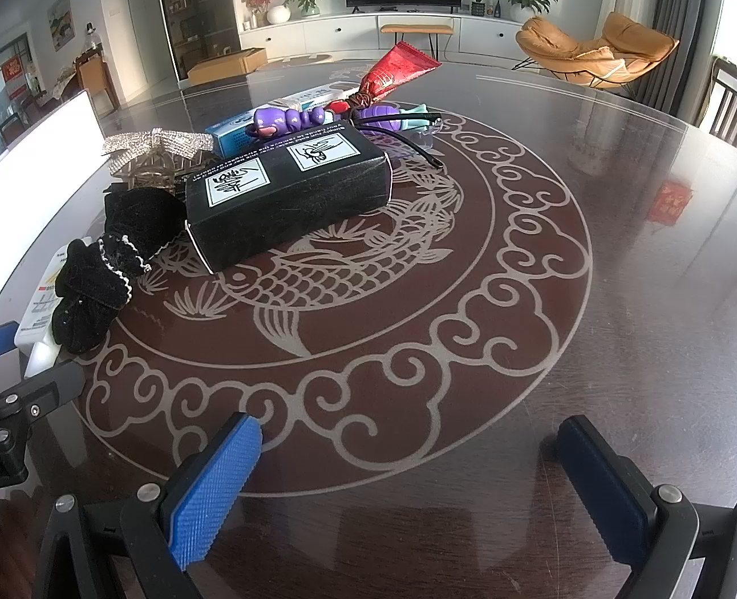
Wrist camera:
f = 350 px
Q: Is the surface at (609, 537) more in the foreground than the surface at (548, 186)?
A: yes
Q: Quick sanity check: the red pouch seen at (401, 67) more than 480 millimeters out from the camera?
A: no
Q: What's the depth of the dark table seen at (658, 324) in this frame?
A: 131 millimeters
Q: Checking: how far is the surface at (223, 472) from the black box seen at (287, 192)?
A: 124 millimeters
